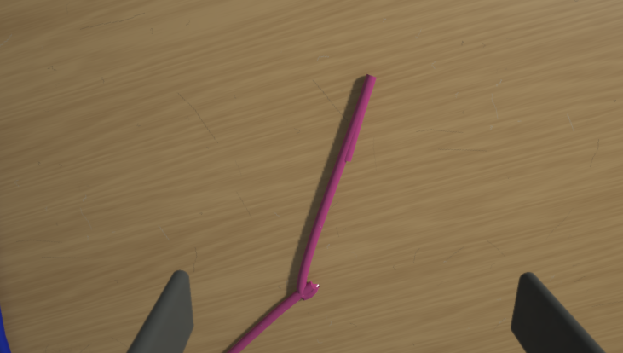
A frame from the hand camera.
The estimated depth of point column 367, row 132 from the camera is 20.9 centimeters.
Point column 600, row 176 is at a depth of 21.7 centimeters.
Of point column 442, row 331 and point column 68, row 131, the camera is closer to point column 68, row 131.
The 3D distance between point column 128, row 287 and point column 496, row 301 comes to 20.7 centimeters.
